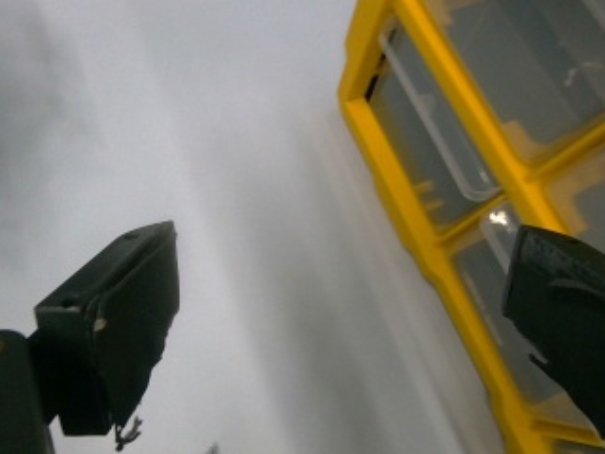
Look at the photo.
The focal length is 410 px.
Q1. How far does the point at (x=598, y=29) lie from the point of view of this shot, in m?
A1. 0.13

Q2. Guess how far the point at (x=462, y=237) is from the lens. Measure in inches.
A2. 10

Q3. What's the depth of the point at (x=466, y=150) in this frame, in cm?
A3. 20

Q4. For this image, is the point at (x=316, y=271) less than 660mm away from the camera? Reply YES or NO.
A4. YES

